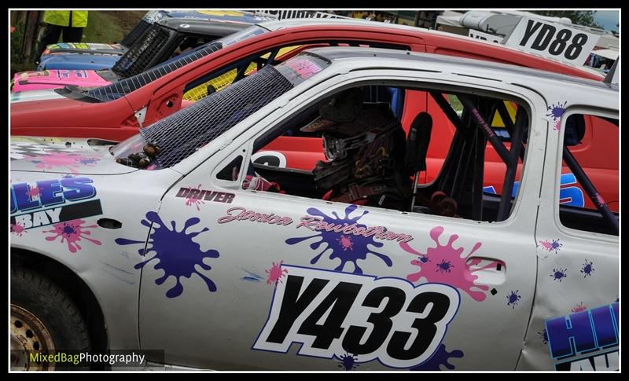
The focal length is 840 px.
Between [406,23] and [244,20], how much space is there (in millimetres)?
14560

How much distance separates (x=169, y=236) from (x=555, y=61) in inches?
165

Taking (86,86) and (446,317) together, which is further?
(86,86)

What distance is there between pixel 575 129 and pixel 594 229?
1873 millimetres

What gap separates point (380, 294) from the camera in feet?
11.0

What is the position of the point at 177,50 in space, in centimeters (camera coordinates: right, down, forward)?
(-129, -131, 788)

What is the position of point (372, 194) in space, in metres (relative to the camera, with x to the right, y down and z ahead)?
(0.27, 0.02, 3.97)

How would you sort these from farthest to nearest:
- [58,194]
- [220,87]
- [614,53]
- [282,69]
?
[614,53]
[220,87]
[282,69]
[58,194]

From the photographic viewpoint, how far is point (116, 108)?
592cm

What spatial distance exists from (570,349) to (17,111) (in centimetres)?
398

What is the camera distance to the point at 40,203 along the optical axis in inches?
128

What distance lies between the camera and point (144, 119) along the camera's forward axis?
596cm

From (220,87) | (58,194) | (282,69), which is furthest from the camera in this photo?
(220,87)

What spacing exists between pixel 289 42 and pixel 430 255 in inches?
125

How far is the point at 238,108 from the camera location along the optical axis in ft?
12.2

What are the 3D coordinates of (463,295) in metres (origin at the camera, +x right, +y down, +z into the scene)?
(0.60, 0.43, 3.40)

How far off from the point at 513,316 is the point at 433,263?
16.0 inches

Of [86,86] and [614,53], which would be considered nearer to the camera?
[86,86]

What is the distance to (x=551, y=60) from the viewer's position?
21.2ft

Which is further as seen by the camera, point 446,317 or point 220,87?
point 220,87

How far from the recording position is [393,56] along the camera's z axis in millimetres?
3795

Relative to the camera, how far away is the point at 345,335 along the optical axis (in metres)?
3.37

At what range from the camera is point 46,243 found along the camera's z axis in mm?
3213
